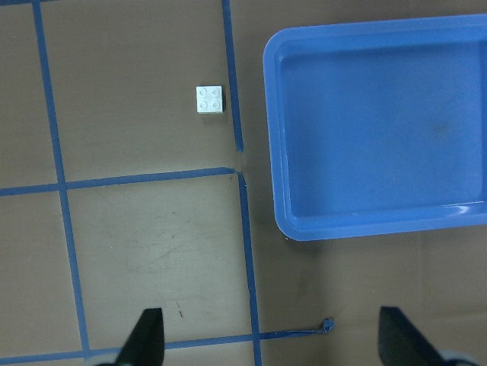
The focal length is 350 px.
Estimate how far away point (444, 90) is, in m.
0.472
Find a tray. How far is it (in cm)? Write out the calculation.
Pixel: (376, 103)
Edge pixels: (373, 22), (389, 233)
Span in the image = sqrt((389 - 373)^2 + (233 - 22)^2) = 212 px
Actual span: about 26.3 cm
Depth = focal length * actual span / span in the image = 350 * 26.3 / 212 = 43.4 cm
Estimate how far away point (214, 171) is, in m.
0.476
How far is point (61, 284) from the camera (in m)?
0.487
